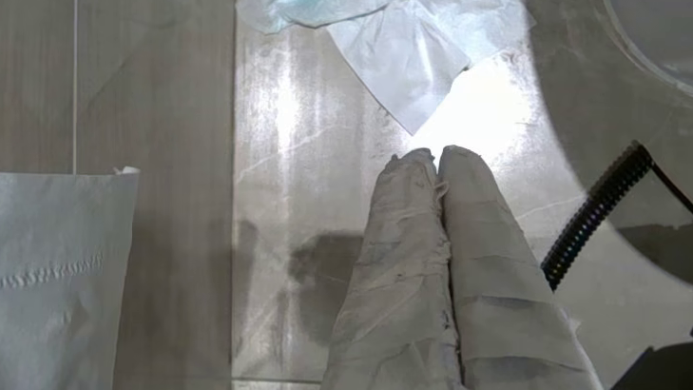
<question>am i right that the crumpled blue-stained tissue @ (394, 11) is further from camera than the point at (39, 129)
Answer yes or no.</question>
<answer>Yes</answer>
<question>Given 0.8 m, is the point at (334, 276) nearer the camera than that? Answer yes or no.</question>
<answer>Yes</answer>
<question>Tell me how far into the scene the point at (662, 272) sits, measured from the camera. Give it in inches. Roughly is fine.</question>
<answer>Looks like 23 in.</answer>
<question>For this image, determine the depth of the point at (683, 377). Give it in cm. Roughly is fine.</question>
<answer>That's 58 cm.</answer>
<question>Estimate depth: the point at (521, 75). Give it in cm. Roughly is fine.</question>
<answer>About 59 cm.</answer>
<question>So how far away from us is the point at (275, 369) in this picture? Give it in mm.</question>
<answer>Roughly 615 mm.</answer>
